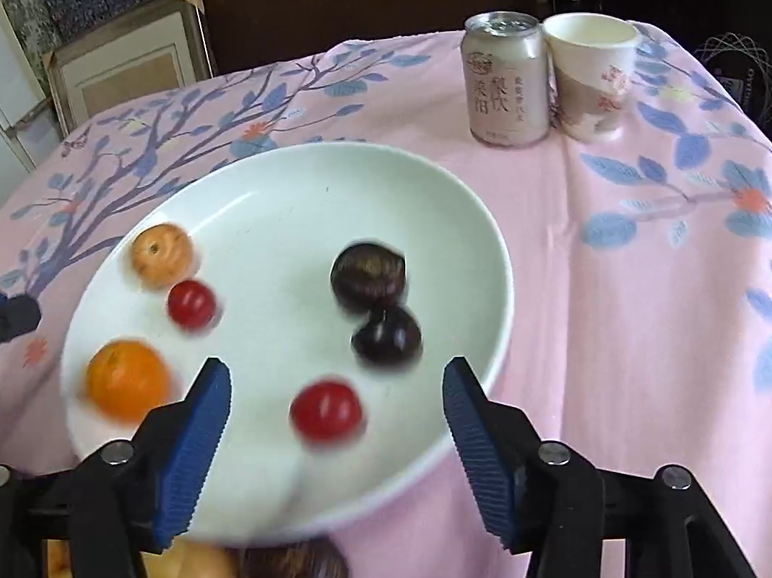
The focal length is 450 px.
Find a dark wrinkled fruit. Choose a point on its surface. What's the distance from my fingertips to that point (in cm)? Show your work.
Where the fingertips would meet: pixel (342, 376), depth: about 12.9 cm
Dark wrinkled fruit: pixel (365, 271), depth: about 22.6 cm
Ahead = object depth - fingertip depth = 22.6 - 12.9 = 9.7 cm
Right of the fingertips: about 1.3 cm
Down from the fingertips: about -2.8 cm
Total distance = sqrt(ahead^2 + right^2 + down^2) = sqrt(9.7^2 + 1.3^2 + (-2.8)^2) = 10.2 cm
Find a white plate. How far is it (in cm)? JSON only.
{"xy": [269, 222], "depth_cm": 30.8}
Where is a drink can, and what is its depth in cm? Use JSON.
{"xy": [502, 50], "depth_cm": 25.9}
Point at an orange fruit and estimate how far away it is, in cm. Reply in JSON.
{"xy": [128, 382], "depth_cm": 19.7}
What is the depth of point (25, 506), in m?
0.059
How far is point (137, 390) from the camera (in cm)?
19.8
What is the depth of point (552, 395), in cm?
18.0
